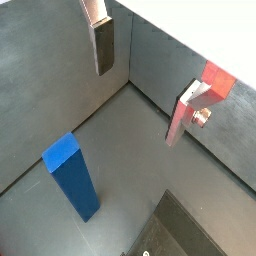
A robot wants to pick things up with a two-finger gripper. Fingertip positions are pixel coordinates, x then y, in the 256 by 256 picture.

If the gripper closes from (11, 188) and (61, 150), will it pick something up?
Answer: No

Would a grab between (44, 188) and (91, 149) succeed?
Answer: Yes

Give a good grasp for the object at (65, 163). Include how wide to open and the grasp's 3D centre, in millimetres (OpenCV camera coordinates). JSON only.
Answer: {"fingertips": [[59, 219], [75, 130]], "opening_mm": 80, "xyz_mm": [-63, 34, 175]}

